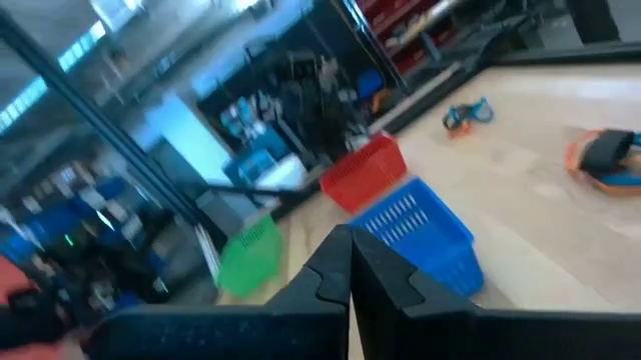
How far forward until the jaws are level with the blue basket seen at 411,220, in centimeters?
about 26.0 cm
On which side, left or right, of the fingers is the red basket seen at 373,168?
right
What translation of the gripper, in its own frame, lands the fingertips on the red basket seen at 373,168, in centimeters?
7.2 cm to the right, 10.9 cm down, 41.1 cm forward
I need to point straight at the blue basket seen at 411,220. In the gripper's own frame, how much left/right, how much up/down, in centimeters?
9.8 cm to the right, 12.7 cm down
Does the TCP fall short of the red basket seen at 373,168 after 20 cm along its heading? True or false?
true
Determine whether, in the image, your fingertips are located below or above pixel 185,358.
above
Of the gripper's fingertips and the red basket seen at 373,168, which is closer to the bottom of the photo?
the gripper's fingertips
